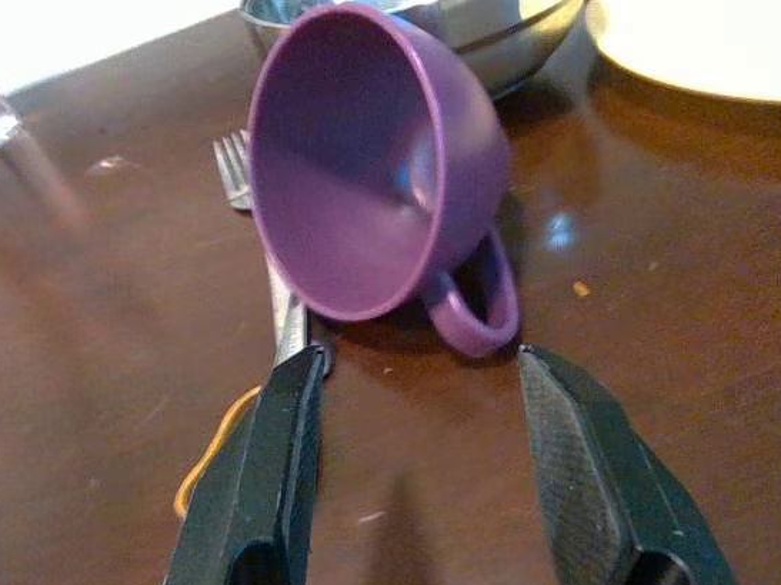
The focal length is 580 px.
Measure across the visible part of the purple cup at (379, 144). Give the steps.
Physical span ~ 8.8 cm
Edge pixels: (373, 9), (387, 311)
Span in pixels = sqrt((387 - 373)**2 + (311 - 9)**2) = 302 px
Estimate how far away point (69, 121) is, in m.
0.51
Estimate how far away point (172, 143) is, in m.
0.41
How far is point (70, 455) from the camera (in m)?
0.21
